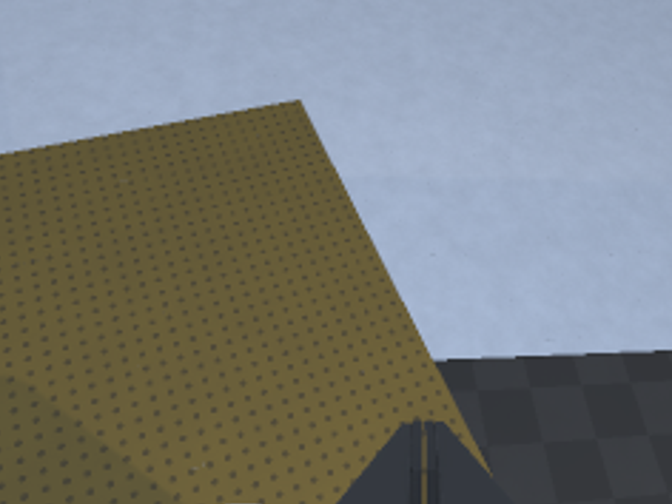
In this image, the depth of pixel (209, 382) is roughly 51 cm.
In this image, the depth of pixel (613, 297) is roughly 172 cm.
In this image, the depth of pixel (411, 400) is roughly 50 cm.
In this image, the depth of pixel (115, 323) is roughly 53 cm.
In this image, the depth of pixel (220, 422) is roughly 49 cm.
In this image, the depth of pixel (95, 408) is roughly 49 cm.
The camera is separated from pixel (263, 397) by 50 cm.
